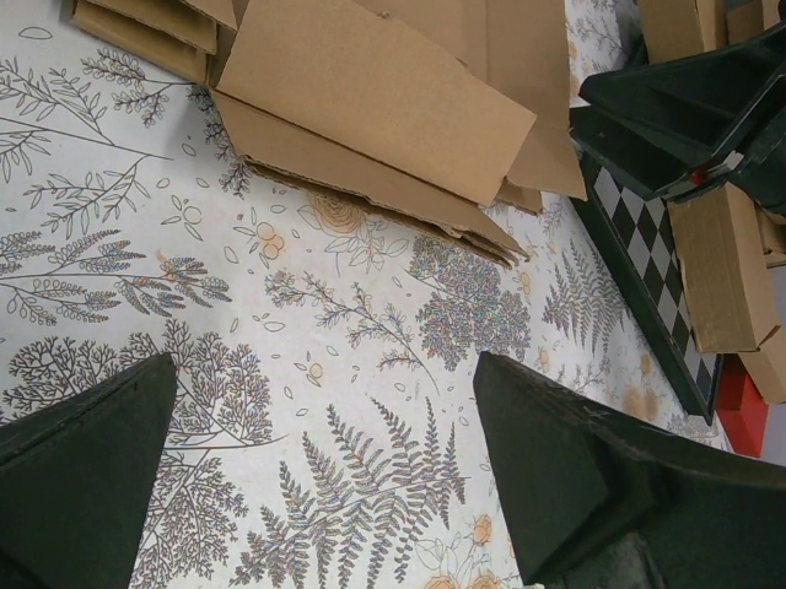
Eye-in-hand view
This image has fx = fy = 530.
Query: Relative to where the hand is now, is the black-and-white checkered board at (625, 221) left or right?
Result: right
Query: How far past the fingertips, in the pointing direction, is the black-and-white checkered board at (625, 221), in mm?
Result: 271
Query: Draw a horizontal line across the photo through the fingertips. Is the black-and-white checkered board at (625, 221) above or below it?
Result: above
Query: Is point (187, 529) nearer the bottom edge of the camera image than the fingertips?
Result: yes
